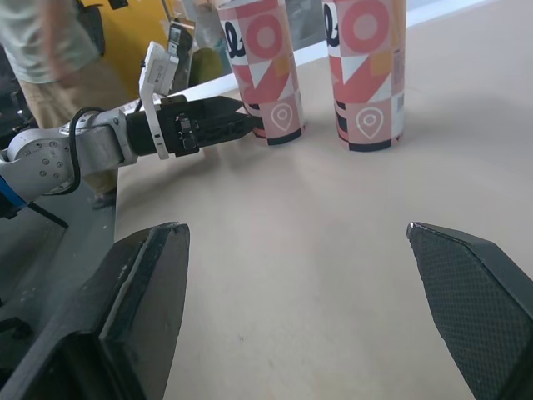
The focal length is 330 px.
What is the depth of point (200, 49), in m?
0.832
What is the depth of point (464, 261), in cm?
7.5
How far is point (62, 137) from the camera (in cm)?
32.1
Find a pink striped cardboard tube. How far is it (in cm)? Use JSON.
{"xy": [254, 24], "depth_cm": 28.7}
